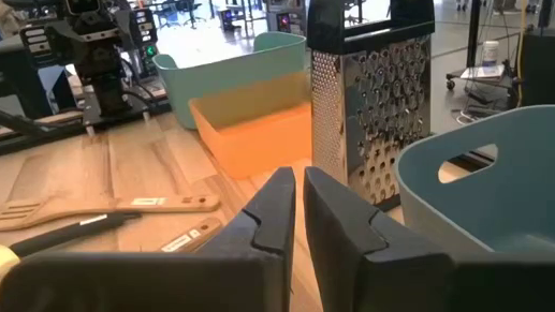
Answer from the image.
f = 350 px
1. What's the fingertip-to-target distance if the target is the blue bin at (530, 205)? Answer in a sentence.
From the end effector fingertips to the blue bin at (530, 205) it is 10.9 inches.
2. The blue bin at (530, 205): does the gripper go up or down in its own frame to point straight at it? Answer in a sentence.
For pointing at the blue bin at (530, 205), the required vertical shift in the end effector's frame is down.
